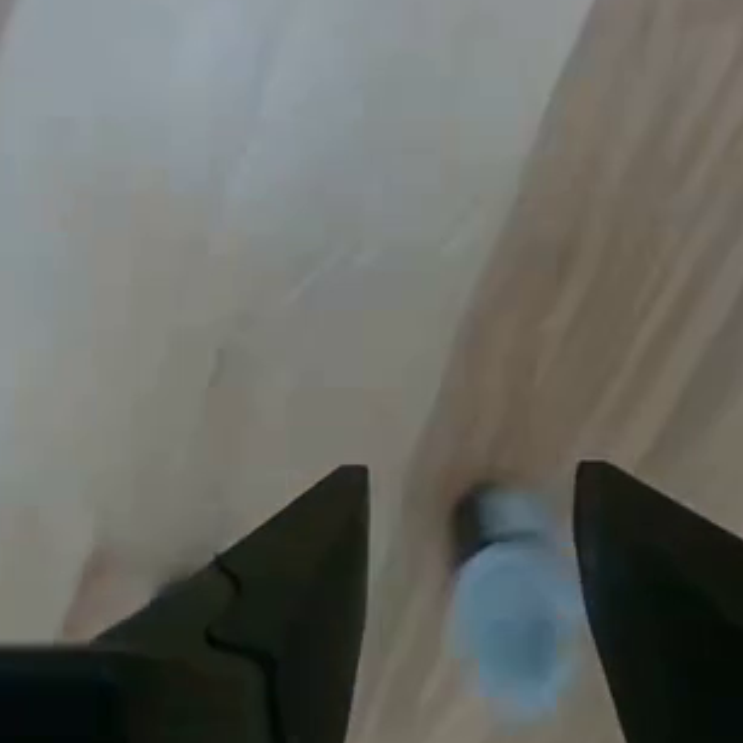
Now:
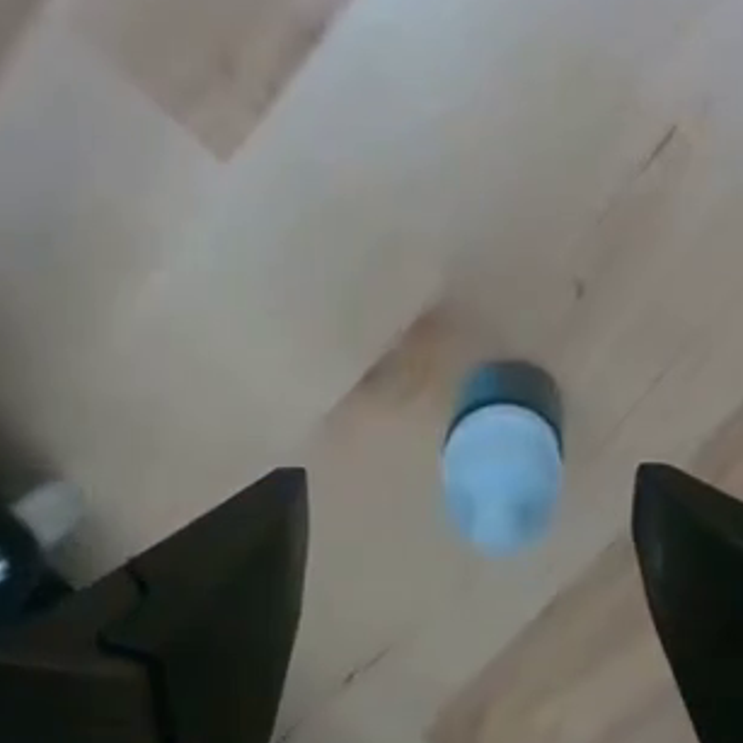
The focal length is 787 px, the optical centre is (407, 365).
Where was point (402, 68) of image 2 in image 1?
out of view
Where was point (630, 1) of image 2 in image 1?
[140, 253]
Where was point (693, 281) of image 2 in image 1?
[296, 455]
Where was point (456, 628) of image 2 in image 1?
out of view
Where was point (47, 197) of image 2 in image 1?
out of view
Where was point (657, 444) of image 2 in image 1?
hidden
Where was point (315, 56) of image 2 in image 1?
out of view
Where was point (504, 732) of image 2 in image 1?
out of view
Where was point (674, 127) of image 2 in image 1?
[221, 338]
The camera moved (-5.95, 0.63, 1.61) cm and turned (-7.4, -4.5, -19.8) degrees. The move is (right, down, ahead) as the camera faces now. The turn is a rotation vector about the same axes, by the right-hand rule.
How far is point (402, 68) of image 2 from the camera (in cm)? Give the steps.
In image 1: out of view, so can't triangulate
Estimated depth ≈ 13.3 cm
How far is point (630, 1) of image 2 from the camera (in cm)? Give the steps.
In image 1: (140, 253)
Lens distortion: small
Without the rotation = (140, 253) rotated by (7.4, 4.5, 19.8) degrees = (270, 77)
Shift in x = 270 - 630 = -360 px
Pixels from centre = 270 - 407 = -137 px
Depth = (focal length · move right - pixels from centre · move ahead) / shift = (787 · (-5.95) - (-137) · 1.61) / (-360) = (-4682.65 - (-220.57)) / (-360) = -4462.08 / (-360) = 12.4 cm
